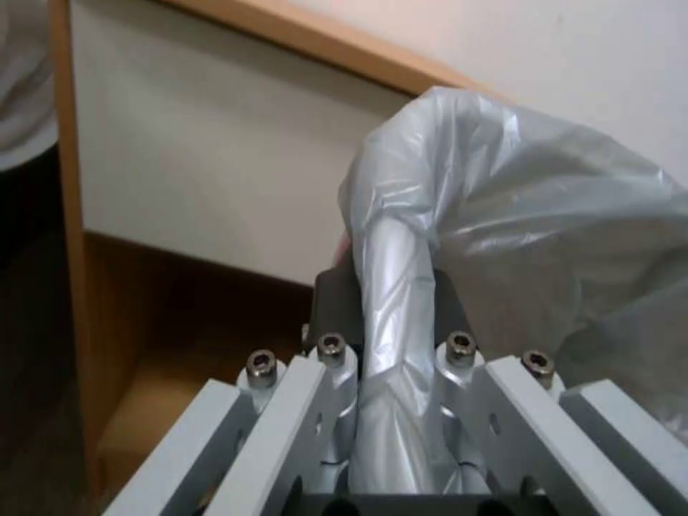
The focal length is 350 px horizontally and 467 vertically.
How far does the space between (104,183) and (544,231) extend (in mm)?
296

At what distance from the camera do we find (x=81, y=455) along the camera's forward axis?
442 mm

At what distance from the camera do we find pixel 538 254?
0.140 metres

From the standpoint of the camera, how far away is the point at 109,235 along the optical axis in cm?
28.6

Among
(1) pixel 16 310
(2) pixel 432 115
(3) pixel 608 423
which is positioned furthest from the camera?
(1) pixel 16 310

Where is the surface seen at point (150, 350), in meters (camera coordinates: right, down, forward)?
(-0.275, 0.098, 0.492)

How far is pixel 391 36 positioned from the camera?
54.9cm

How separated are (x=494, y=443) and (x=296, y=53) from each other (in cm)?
22.0

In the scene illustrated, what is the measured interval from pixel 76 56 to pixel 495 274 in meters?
0.280

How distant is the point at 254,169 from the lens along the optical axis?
0.271 metres

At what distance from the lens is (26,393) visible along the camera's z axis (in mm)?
468

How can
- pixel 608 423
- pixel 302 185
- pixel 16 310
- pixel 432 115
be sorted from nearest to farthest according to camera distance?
1. pixel 608 423
2. pixel 432 115
3. pixel 302 185
4. pixel 16 310

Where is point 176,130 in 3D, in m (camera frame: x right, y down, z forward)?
(-0.124, -0.070, 0.256)

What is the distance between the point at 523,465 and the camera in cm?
7.2

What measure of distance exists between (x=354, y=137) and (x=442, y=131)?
0.160 m

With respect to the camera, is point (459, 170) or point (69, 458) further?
point (69, 458)

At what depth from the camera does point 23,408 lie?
0.455 metres

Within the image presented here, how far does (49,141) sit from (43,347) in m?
0.320

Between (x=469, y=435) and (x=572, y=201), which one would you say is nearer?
(x=469, y=435)

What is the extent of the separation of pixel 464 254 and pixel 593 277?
58mm

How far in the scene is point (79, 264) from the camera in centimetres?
29.7

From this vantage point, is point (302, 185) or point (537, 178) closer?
point (537, 178)

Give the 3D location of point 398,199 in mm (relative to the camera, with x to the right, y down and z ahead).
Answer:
(17, -14, 110)
